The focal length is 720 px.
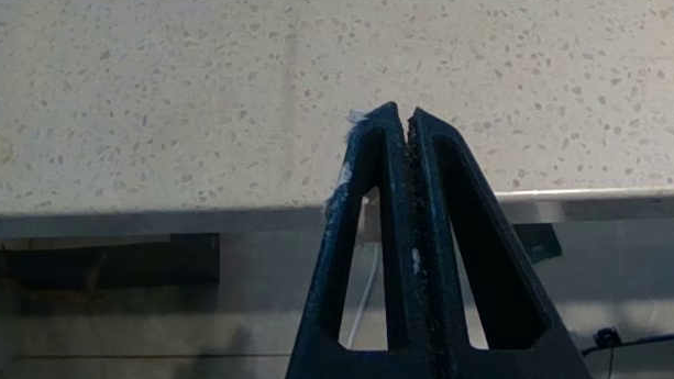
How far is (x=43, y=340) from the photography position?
1171 mm

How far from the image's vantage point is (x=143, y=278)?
3.717 feet

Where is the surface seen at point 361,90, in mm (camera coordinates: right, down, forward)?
(11, -43, 308)

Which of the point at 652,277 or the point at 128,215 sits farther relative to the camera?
the point at 652,277

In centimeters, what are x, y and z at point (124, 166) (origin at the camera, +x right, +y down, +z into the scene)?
(-9.2, -1.0, 30.9)

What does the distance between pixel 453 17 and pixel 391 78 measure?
41mm

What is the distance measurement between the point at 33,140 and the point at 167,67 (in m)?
0.068

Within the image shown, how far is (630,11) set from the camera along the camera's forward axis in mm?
308

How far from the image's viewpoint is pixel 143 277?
3.672ft

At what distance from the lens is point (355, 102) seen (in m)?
0.306

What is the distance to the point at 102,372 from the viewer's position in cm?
114.8

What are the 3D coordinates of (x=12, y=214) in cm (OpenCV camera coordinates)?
(-14.1, 1.1, 30.9)

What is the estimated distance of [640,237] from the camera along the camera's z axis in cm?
113.2

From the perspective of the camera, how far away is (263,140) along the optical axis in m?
0.305

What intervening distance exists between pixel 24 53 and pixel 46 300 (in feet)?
3.146

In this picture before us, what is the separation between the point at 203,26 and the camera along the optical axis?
0.325 m

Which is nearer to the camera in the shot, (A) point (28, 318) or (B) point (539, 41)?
(B) point (539, 41)

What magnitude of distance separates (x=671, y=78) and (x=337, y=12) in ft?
0.483

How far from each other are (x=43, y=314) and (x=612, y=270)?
0.928m

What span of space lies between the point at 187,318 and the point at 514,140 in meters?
0.955

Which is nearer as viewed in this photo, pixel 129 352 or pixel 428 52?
pixel 428 52
